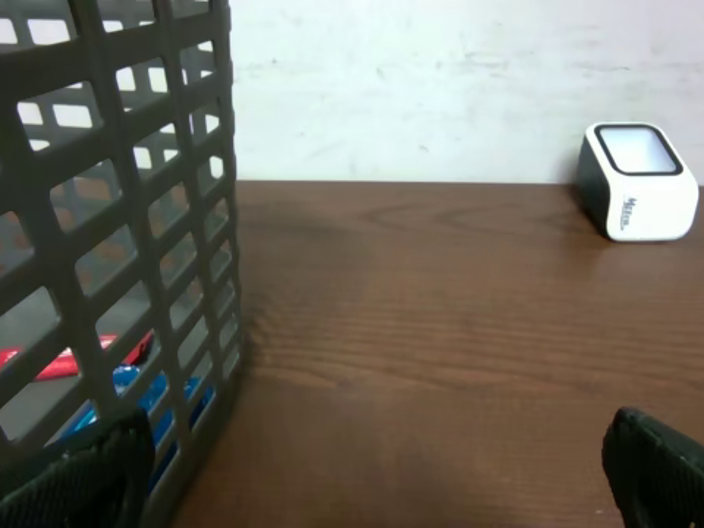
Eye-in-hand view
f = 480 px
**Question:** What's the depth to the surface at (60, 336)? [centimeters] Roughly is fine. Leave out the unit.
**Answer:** 14

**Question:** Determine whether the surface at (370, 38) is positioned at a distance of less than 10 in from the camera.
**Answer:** no

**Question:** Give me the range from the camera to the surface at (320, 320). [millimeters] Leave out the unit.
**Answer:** 386

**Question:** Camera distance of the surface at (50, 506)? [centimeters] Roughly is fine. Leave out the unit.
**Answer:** 7

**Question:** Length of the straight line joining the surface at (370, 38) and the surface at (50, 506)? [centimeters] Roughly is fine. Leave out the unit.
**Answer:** 55

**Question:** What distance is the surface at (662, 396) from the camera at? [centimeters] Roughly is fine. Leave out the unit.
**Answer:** 30

